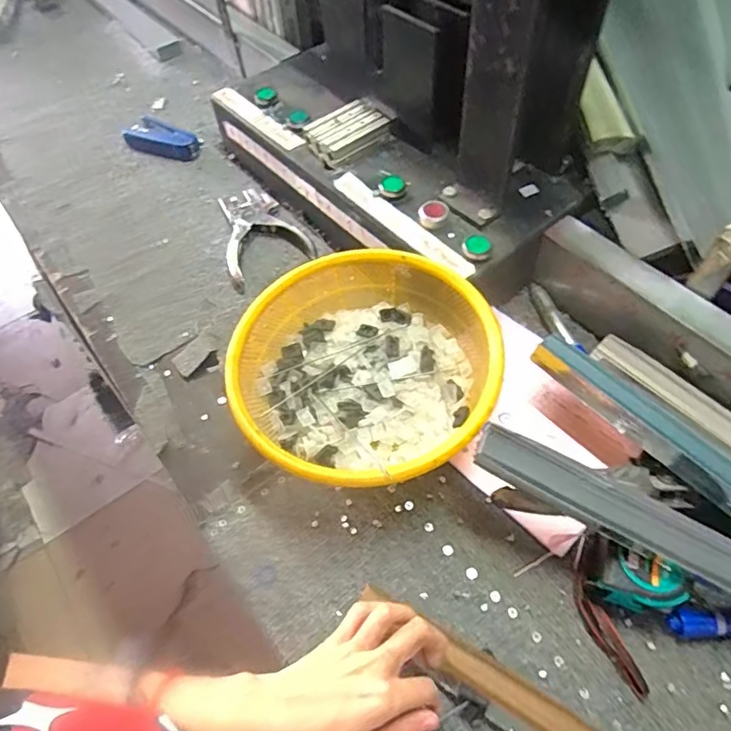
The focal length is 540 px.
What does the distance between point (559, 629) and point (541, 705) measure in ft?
0.201

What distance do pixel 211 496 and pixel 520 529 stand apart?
0.887 ft

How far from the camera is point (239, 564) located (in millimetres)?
441

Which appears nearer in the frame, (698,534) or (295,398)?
(698,534)

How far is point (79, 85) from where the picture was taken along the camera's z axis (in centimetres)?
84.5

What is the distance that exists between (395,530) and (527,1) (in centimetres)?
41.4

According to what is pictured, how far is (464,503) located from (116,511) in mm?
1242

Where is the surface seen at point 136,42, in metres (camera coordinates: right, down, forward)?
(-0.390, -0.550, 0.911)

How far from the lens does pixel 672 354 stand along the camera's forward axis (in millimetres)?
490

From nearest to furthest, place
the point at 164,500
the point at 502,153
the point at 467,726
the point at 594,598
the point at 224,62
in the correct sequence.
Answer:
the point at 467,726, the point at 594,598, the point at 502,153, the point at 224,62, the point at 164,500

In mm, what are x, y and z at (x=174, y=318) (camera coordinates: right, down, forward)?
(-210, -52, 589)

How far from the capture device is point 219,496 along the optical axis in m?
0.481

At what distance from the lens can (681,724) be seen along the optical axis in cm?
36.8

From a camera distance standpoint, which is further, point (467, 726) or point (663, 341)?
point (663, 341)

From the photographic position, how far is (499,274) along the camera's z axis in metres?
0.763

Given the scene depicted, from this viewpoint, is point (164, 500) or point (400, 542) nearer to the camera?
point (400, 542)

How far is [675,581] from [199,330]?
482 millimetres

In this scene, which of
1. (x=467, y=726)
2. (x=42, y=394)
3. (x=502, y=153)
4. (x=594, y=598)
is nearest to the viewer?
(x=467, y=726)

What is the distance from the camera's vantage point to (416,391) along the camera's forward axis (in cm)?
49.6

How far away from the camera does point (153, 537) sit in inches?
54.36

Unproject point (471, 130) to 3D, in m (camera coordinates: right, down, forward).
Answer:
(0.099, -0.220, 0.502)

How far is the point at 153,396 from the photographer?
0.537 metres

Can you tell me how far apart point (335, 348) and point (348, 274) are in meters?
0.075
